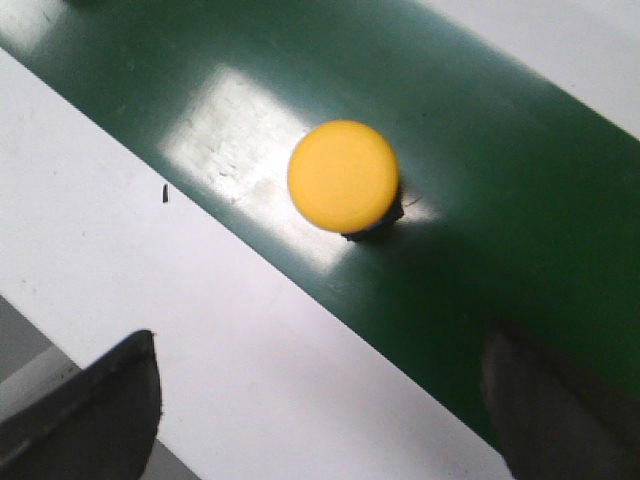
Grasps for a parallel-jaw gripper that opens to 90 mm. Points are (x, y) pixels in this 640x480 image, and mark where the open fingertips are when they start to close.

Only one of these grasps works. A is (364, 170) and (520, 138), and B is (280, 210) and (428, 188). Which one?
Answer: B

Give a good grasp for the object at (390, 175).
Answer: [[300, 244], [402, 123]]

